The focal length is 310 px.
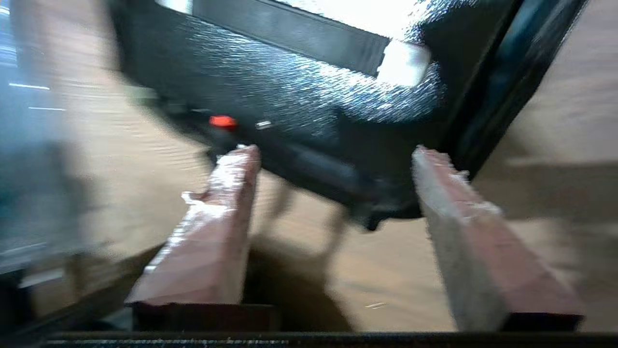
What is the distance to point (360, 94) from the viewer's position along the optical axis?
219mm

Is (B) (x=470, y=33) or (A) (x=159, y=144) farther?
(A) (x=159, y=144)

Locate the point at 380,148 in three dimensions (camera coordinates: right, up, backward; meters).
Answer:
(0.052, 0.021, -0.233)

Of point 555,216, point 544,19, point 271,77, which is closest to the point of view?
point 544,19

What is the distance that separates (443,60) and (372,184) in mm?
101

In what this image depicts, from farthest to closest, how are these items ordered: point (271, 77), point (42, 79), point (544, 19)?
point (42, 79) > point (271, 77) > point (544, 19)

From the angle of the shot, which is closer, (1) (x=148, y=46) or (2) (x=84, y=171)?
(1) (x=148, y=46)

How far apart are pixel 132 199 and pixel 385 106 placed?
0.509 m

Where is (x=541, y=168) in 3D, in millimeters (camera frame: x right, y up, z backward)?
(249, 8, -333)

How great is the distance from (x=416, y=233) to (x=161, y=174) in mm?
403

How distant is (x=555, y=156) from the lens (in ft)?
1.063

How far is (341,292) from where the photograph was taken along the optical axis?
0.487 m

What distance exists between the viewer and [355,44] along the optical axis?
0.204 m

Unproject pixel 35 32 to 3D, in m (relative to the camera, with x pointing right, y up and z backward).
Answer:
(-0.397, 0.207, -0.446)

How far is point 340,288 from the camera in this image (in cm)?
48.5

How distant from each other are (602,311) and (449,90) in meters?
0.378

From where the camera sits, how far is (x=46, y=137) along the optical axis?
1.679 feet

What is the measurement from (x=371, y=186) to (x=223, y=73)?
0.480 feet

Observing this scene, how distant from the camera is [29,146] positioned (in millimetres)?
508

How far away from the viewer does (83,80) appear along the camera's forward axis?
478 millimetres

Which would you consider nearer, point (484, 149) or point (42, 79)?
point (484, 149)

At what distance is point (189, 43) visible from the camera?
9.42 inches

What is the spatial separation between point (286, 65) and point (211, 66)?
0.064 meters
